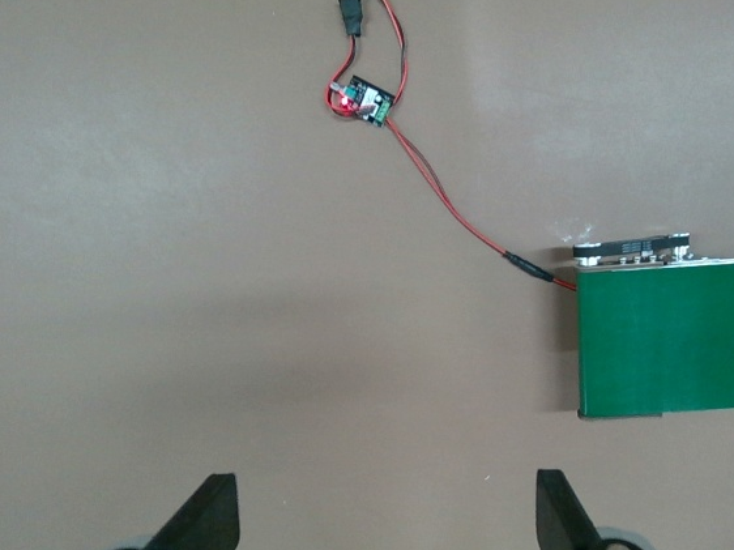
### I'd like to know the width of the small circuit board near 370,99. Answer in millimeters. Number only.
34

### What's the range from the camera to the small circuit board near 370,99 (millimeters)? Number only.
519

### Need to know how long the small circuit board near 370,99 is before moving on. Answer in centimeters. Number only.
5.1

